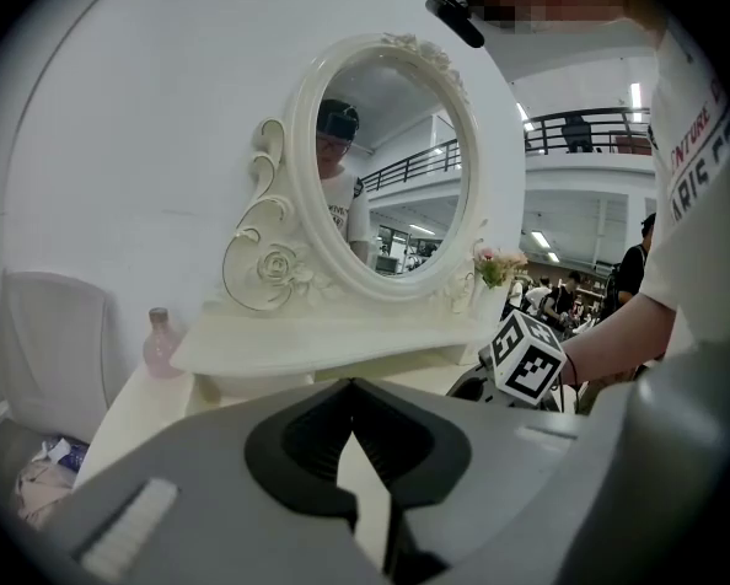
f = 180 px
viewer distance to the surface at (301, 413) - 6.5 centimeters
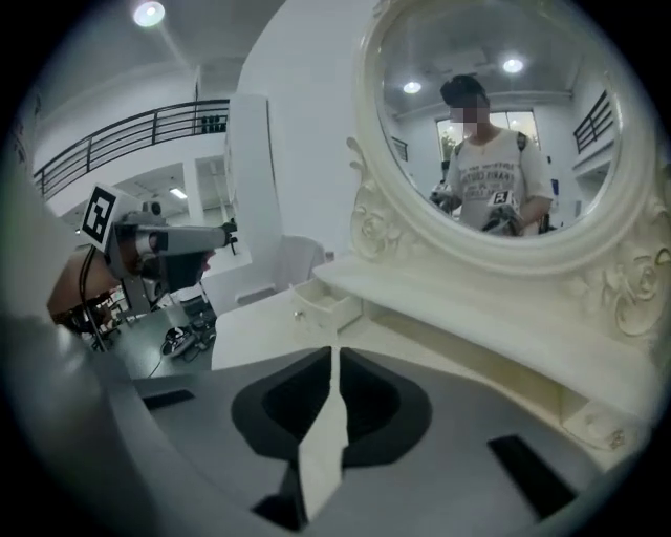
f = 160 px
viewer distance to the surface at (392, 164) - 27.4 centimeters
